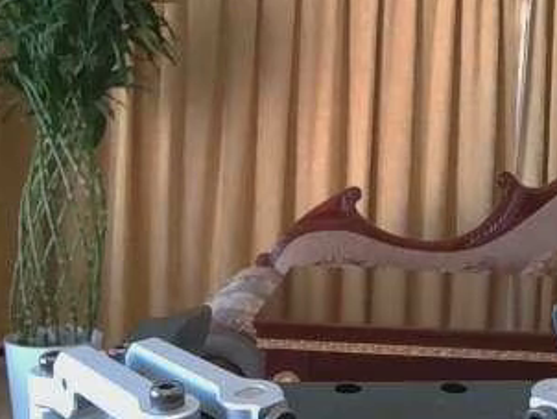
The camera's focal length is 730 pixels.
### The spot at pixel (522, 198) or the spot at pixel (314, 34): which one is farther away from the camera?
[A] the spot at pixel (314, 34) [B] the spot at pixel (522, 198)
A

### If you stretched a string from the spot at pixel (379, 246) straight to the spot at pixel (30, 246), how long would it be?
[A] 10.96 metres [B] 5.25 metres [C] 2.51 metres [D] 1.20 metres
D

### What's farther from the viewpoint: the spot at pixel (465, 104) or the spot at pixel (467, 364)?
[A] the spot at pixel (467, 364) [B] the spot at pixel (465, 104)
B

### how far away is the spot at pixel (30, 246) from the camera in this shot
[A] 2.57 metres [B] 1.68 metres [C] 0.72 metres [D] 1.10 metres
A

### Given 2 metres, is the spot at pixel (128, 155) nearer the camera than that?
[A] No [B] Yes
A

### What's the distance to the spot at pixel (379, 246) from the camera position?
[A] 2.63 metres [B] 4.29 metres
A

